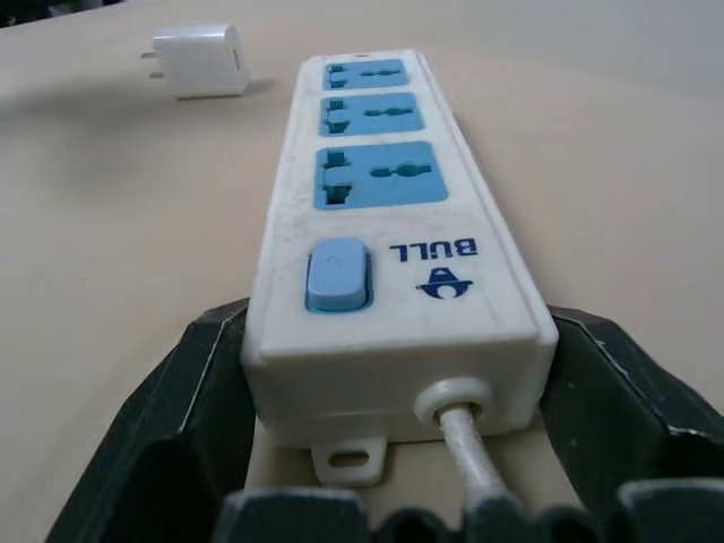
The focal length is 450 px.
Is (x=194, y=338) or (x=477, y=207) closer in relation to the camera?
(x=194, y=338)

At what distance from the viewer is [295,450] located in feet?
0.31

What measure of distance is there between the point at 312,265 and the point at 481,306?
32mm

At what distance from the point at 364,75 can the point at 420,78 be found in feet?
0.07

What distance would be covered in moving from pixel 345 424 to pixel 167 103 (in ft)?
0.84

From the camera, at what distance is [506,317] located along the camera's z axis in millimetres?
77

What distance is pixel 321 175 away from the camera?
118 mm

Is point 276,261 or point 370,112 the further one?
point 370,112

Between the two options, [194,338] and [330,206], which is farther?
[330,206]

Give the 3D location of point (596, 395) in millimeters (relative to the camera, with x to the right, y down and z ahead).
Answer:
(37, 19, 68)

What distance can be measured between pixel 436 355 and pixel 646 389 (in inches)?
1.21

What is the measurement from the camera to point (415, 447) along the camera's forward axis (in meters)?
0.09

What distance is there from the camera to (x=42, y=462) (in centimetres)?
9.7

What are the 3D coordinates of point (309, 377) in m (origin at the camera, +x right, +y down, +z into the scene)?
(-0.008, 0.018, 0.078)

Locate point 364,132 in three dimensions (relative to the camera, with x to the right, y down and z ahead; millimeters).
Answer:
(3, -42, 133)

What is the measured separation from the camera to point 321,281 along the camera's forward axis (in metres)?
0.08

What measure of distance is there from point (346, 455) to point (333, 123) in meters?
0.10

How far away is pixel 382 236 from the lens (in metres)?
0.10

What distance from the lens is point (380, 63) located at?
0.593 ft

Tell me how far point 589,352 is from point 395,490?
46 millimetres

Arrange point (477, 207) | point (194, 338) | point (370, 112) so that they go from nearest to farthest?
1. point (194, 338)
2. point (477, 207)
3. point (370, 112)

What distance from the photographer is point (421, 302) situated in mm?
82

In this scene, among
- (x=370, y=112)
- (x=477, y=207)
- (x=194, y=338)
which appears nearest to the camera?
(x=194, y=338)
